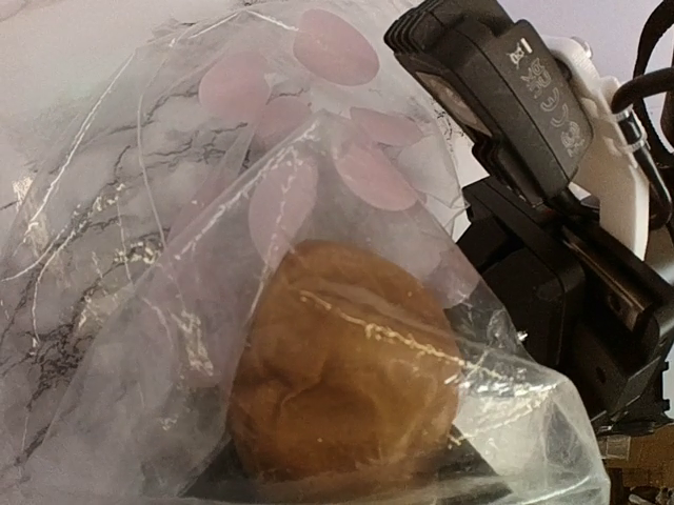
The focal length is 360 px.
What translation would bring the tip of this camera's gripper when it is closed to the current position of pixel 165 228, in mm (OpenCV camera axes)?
(-54, -62, 4)

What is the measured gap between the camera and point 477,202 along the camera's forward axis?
0.129 m

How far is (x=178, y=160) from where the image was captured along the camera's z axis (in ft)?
0.337

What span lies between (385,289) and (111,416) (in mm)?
81

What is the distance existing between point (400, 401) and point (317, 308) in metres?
0.026

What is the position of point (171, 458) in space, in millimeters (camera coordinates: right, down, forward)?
(-49, 56, 82)

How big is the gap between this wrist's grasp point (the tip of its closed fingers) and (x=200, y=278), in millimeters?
64

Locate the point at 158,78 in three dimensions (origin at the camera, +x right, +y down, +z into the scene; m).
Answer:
(-0.064, -0.062, 0.100)

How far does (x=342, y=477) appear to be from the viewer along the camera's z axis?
0.063 meters

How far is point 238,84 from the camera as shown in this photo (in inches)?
4.84

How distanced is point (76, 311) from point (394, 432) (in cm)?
8.4

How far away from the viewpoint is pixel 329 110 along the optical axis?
154mm

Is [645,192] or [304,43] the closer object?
[645,192]

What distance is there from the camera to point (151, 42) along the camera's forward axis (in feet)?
0.322

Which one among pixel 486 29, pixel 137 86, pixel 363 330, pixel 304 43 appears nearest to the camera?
pixel 486 29

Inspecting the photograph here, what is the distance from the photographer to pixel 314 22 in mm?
161

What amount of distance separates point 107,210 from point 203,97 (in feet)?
0.179

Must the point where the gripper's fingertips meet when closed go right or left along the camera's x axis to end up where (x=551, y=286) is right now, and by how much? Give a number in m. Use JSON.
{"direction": "right", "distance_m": 0.057}

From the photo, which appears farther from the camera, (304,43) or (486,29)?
(304,43)

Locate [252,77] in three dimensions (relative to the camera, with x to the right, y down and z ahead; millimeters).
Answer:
(-37, -74, 128)

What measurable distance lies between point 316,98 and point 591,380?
0.158 m

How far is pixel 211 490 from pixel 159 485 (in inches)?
1.31

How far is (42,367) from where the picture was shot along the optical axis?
65 millimetres

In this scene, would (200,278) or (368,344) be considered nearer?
(368,344)

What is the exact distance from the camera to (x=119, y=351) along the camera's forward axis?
81 millimetres

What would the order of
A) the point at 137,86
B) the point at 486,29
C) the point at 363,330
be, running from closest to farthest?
the point at 486,29 < the point at 363,330 < the point at 137,86

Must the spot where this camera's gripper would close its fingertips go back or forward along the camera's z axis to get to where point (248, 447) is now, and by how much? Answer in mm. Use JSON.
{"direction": "back", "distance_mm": 24}
